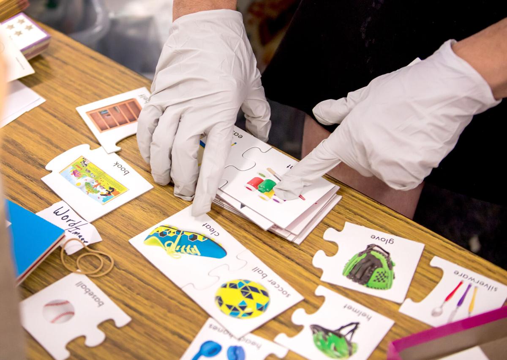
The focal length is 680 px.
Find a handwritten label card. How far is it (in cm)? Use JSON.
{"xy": [71, 226], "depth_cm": 56.7}
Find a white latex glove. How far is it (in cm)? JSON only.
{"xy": [396, 124], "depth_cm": 57.7}
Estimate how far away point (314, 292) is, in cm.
54.5
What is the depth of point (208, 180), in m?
0.585
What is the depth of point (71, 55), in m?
0.747
